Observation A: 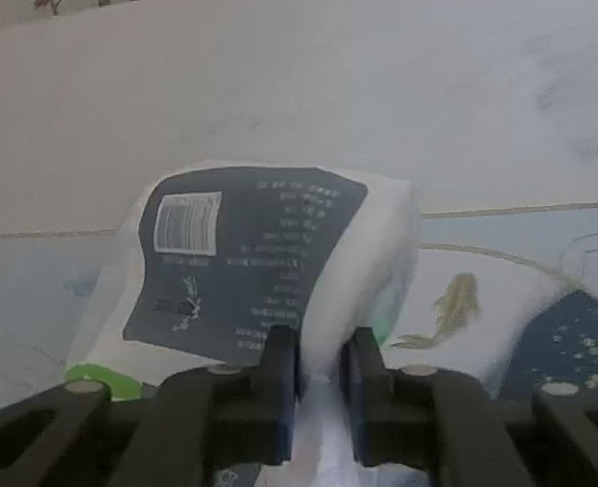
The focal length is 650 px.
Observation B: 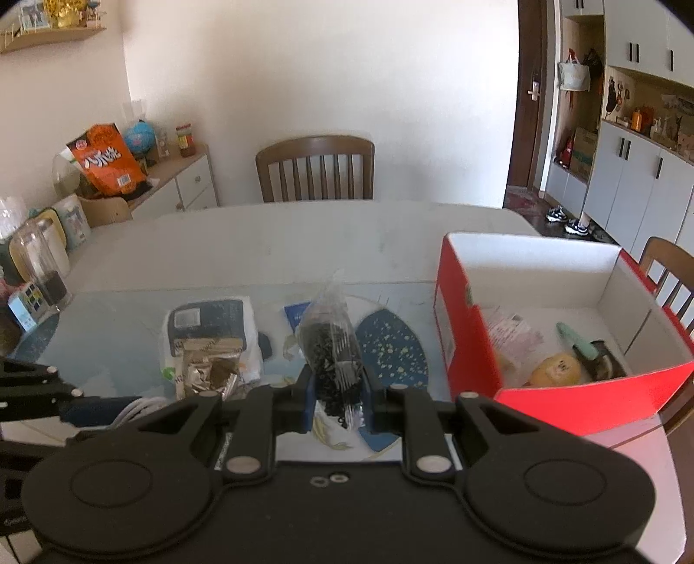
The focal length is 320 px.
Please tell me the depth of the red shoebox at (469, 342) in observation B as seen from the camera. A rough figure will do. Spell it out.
twenty-six centimetres
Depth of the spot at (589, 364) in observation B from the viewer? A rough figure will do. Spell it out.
twenty-nine centimetres
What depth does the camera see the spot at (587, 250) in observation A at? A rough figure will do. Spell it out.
thirty centimetres
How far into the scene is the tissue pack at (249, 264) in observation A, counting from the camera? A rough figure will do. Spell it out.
sixteen centimetres
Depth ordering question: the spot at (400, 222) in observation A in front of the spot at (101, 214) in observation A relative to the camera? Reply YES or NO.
YES
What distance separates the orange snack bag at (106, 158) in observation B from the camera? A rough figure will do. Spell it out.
sixty-four centimetres
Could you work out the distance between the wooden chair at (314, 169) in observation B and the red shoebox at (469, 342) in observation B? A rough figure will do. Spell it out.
one hundred ten centimetres
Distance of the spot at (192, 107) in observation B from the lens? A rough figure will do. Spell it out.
one hundred five centimetres
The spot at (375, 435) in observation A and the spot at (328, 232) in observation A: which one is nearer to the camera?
the spot at (375, 435) in observation A
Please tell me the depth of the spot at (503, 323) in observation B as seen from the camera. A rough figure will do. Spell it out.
thirty-two centimetres
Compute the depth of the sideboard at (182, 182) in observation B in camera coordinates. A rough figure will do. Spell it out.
one hundred centimetres
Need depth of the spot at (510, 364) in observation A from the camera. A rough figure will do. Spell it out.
twenty-seven centimetres
